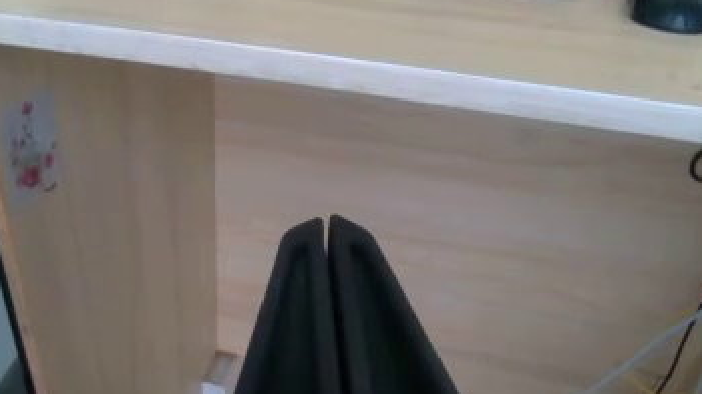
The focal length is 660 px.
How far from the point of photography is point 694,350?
1012 millimetres

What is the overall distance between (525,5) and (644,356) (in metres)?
0.78

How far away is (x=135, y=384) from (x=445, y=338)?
1.730 ft

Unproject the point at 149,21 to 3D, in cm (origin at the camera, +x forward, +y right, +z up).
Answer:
(37.9, -11.7, 10.2)

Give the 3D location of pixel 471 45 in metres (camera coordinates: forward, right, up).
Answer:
(0.386, 0.066, 0.084)

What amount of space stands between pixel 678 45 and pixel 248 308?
835 millimetres

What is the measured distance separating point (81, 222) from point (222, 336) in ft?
2.07

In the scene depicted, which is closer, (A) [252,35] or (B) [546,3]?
(A) [252,35]

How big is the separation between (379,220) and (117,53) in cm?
65.6

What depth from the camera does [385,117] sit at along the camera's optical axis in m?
0.91

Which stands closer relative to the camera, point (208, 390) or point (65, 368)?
point (65, 368)

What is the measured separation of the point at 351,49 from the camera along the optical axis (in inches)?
14.36

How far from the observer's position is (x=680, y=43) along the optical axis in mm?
419

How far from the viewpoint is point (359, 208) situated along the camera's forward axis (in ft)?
3.22

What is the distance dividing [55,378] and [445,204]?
1.926 ft

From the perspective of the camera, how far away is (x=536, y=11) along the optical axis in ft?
1.48

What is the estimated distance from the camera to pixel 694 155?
87.8cm

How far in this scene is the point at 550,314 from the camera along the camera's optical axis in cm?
104.5

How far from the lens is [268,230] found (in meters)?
1.02

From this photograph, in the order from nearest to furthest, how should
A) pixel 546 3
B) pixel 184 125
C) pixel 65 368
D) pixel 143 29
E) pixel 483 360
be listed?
pixel 143 29 → pixel 546 3 → pixel 65 368 → pixel 184 125 → pixel 483 360

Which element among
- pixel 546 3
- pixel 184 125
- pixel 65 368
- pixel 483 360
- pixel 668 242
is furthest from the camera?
pixel 483 360

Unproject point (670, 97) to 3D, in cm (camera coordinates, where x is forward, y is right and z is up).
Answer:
(34.7, 15.6, 4.8)

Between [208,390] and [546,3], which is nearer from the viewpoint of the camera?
[546,3]
